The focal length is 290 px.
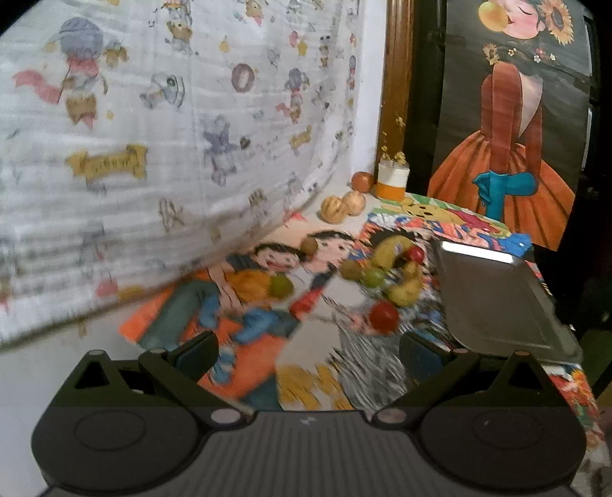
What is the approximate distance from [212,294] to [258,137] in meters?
0.193

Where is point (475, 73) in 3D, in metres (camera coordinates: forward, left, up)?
(0.677, -0.574, 0.653)

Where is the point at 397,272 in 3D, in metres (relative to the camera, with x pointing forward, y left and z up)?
(0.390, -0.127, -0.011)

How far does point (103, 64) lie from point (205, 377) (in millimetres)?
256

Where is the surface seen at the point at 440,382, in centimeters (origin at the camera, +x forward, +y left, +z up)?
(7.1, -3.9, -3.5)

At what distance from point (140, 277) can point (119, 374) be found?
19.0 centimetres

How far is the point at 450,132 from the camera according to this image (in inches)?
32.28

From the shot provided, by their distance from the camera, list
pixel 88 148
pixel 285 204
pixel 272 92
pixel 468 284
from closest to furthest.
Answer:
pixel 88 148, pixel 272 92, pixel 468 284, pixel 285 204

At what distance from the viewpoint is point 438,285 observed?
366mm

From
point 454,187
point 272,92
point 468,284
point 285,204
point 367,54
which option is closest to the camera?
point 272,92

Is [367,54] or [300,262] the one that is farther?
[367,54]

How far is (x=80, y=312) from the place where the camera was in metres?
0.175

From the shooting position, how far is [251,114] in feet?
0.941

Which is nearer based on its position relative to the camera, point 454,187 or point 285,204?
point 285,204

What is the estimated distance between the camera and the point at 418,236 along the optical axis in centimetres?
52.5

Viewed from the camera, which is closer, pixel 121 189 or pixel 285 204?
pixel 121 189

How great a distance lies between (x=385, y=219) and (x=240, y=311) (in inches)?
15.96

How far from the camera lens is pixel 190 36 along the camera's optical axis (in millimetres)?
174

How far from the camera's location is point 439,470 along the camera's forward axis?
39mm

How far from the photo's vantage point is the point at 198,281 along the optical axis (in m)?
0.311

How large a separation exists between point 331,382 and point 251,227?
223mm

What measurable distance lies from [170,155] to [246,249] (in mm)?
197

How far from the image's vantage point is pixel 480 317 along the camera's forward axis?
30.7 centimetres
